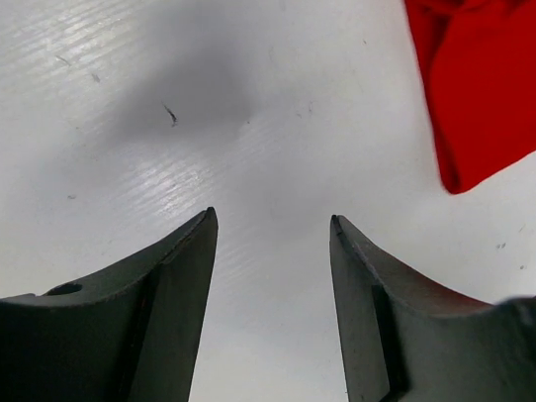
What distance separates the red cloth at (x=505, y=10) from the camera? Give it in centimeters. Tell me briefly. Looks like 23.8 cm.
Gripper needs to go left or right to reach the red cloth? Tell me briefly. Right.
